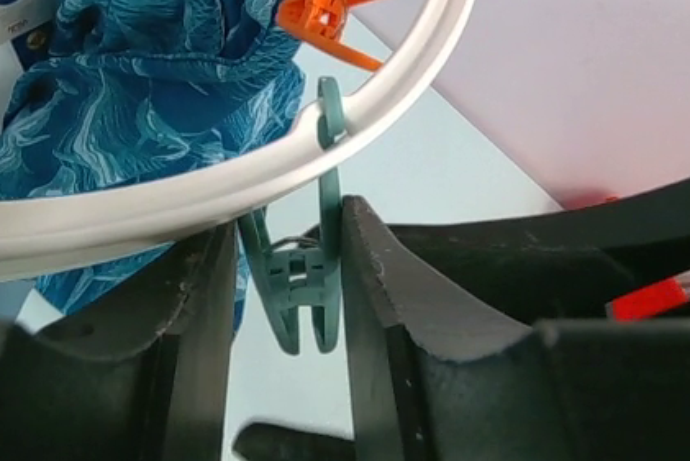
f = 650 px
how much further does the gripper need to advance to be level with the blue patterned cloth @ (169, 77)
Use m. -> About 0.150 m.
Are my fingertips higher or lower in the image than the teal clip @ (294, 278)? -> In the image, the fingertips appear higher than the teal clip @ (294, 278).
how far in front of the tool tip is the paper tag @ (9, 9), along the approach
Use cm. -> Approximately 28.6 cm.
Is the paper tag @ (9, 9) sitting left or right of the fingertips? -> Easy: left.
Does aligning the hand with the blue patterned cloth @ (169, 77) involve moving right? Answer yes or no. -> no
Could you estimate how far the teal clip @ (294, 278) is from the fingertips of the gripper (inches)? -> The teal clip @ (294, 278) is 0.6 in away.
